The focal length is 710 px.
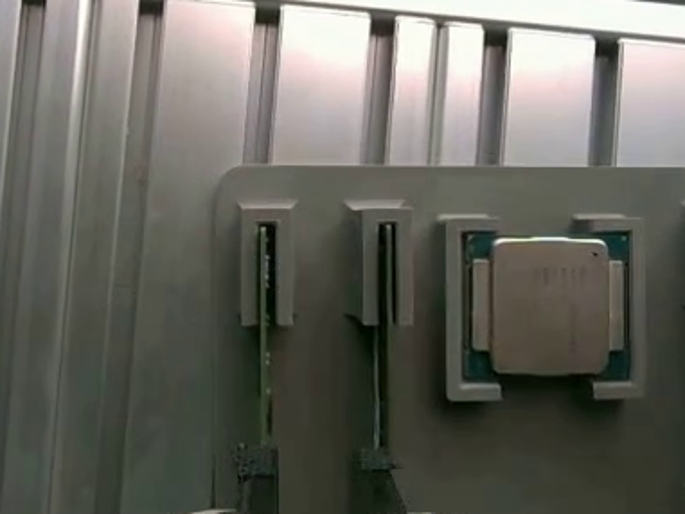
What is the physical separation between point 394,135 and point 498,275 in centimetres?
5.9

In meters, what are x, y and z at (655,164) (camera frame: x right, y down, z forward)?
(0.109, -0.033, 0.255)

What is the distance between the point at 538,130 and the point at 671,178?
0.048 m

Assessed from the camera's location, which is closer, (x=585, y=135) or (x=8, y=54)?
(x=8, y=54)

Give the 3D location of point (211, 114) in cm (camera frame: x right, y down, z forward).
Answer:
(-4.4, -4.8, 23.4)

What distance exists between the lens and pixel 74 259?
23.1 cm

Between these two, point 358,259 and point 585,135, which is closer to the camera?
point 358,259

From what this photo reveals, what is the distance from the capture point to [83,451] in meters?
0.234

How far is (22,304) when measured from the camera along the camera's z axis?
230mm

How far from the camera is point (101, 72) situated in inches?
9.05

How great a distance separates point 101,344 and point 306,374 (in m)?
0.069

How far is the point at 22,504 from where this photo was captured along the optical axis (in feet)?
0.761

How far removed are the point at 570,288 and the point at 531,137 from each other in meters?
0.055

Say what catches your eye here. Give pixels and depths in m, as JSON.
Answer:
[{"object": "square silver processor", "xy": [547, 304], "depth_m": 0.230}, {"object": "fixture", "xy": [319, 229], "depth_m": 0.235}]

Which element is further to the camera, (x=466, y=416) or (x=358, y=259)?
(x=466, y=416)

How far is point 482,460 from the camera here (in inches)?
9.59

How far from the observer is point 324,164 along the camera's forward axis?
0.239 metres

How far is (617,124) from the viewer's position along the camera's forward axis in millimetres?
253
